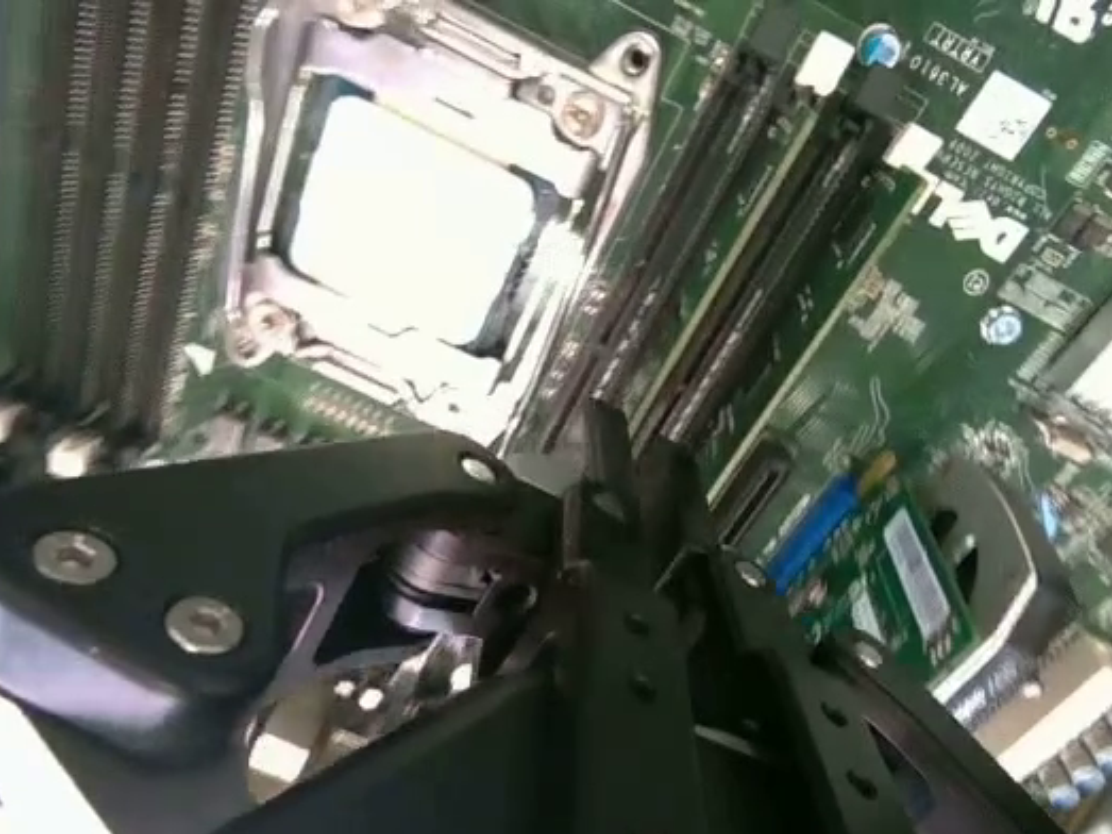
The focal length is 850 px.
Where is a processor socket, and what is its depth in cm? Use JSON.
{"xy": [451, 169], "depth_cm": 16.6}
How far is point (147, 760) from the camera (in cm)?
7.0
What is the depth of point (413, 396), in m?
0.198
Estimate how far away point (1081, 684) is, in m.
0.209
